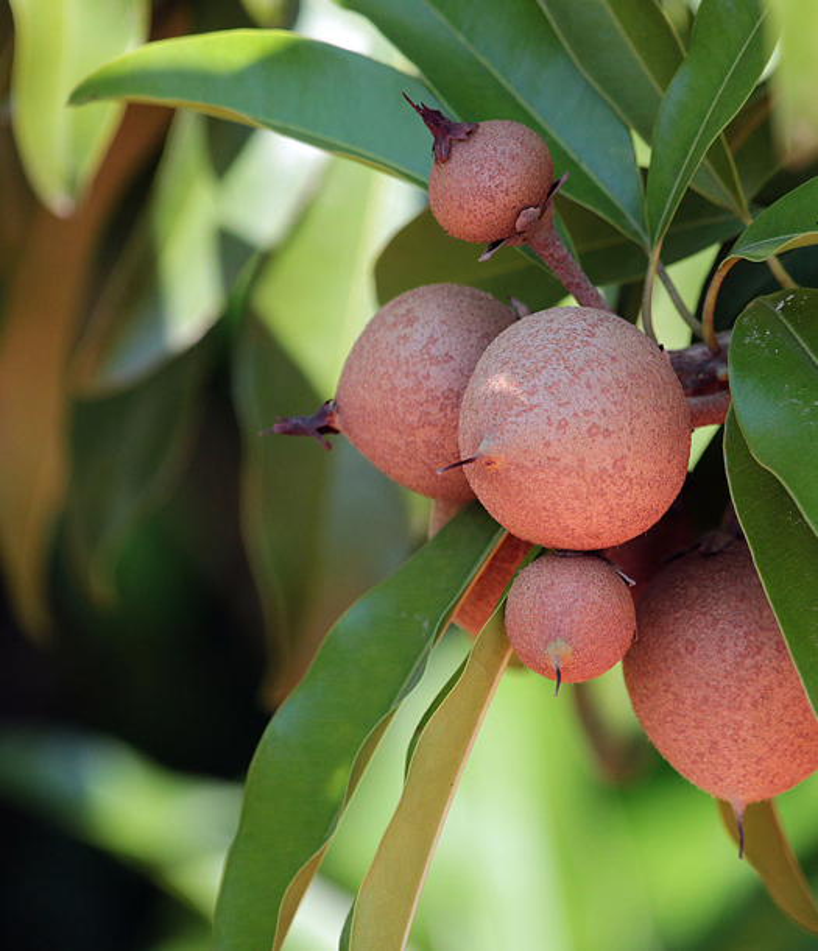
How much distance lies between the sapodilla fruit at 575,429 and the spot at pixel 443,142, point to point in cm? Digits only.
6.5
depth of the dark green leaf at 281,92
Use cm. Digits only.
35.6
What depth does the camera see the spot at pixel 401,622 at in cm? Digits only.
32.6
Camera-to-sapodilla fruit at 575,429 range in cm? Digits only.
28.3
Guess how far the glossy green leaf at 337,727 is from the lens. Use cm. Digits only.
32.4
